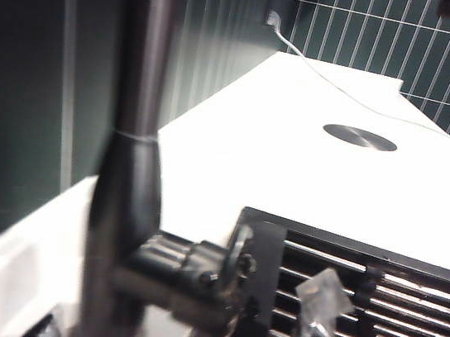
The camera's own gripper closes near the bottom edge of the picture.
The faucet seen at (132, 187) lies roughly 9 centimeters from the fingertips.
